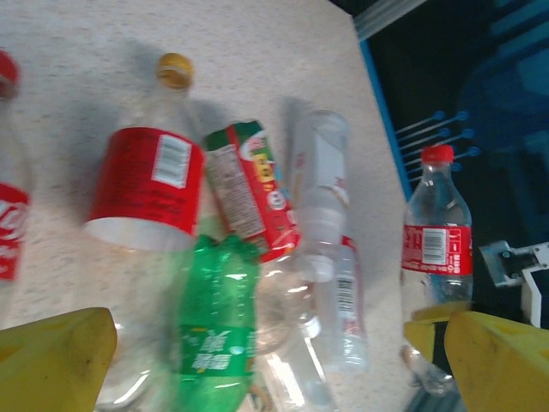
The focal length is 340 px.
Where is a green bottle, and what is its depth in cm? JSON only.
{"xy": [216, 306], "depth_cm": 23.3}
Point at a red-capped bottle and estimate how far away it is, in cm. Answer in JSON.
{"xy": [437, 248], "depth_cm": 31.5}
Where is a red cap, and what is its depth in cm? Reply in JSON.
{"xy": [441, 154], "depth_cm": 33.8}
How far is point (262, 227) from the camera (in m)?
0.29
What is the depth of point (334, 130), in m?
0.39
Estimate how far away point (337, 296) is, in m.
0.35
